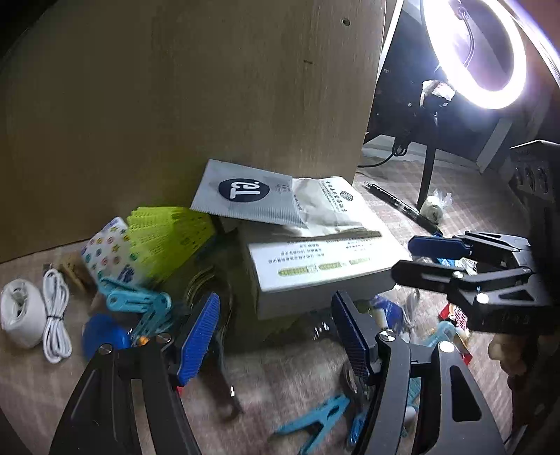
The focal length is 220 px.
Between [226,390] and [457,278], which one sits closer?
[457,278]

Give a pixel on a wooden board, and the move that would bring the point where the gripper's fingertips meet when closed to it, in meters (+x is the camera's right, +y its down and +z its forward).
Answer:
[175,105], offset (-0.079, -0.137, 0.001)

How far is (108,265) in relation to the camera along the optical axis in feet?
0.422

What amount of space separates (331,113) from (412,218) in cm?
19.7

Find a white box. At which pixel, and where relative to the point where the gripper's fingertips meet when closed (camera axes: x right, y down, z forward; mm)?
[315, 259], offset (24, -21, 4)

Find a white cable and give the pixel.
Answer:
[56, 315]

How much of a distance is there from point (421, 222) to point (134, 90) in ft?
1.208

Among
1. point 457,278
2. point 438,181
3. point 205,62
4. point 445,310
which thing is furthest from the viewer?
point 438,181

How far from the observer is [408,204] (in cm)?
29.5

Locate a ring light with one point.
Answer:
(480, 53)

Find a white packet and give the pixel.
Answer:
(333, 207)

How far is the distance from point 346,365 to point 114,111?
27.3 centimetres

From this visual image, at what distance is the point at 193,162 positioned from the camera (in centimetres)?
17.0

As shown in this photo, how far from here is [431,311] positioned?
184 millimetres

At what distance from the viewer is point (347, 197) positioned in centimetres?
18.4

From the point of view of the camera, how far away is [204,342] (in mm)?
84

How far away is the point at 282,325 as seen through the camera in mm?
150

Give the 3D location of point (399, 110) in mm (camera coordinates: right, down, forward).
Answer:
(216, -226, 290)

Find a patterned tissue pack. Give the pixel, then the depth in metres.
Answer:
(109, 252), 0.135 metres

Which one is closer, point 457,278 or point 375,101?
point 457,278

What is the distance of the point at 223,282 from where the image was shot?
0.528ft

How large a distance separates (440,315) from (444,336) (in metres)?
0.042

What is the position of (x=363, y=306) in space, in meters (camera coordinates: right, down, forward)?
(0.074, 0.059, 0.169)
